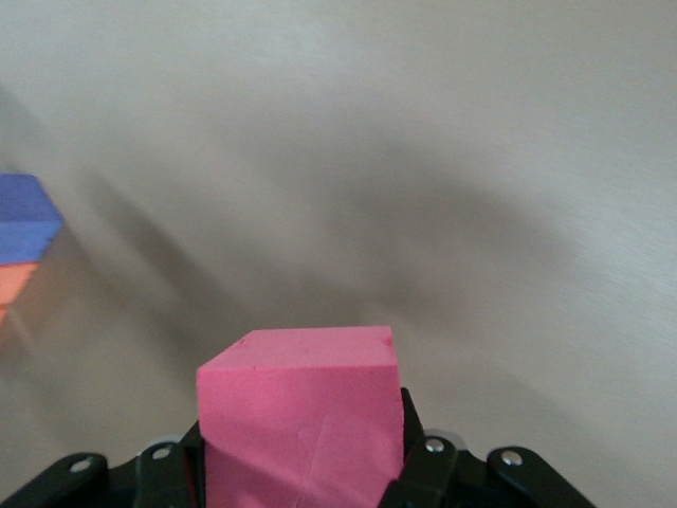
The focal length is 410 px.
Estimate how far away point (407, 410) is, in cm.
13.4
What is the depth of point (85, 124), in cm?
34.8
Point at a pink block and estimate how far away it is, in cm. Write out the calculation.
Location: (299, 406)
Edge pixels: (199, 417), (402, 417)
Size in pixels = 402 - 199 = 203 px
Real size ~ 5.9 cm
Depth = focal length * real size / size in pixels = 410 * 5.9 / 203 = 11.9 cm
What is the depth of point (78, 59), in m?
0.344
